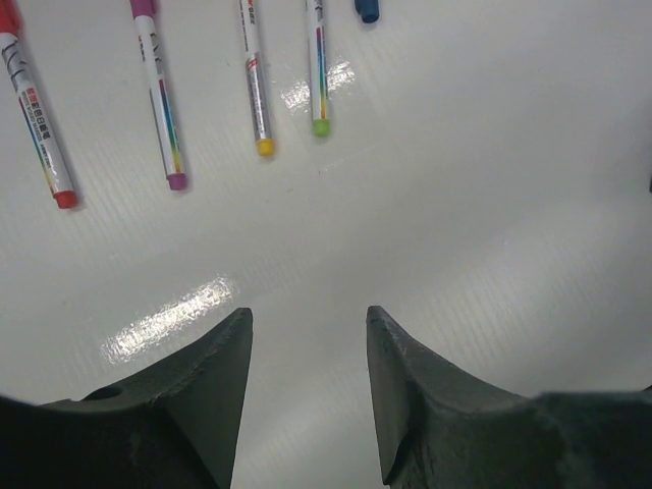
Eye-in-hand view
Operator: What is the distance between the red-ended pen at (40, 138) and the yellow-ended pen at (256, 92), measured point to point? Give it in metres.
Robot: ~0.121 metres
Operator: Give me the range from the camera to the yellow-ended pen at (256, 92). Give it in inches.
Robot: ~8.9 inches
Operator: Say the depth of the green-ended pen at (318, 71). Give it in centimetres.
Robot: ~22.9 centimetres
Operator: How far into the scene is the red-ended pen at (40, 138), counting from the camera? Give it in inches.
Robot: ~8.5 inches
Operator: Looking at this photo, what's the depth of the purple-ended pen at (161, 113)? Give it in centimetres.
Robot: ~22.0 centimetres
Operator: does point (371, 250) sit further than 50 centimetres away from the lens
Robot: Nope
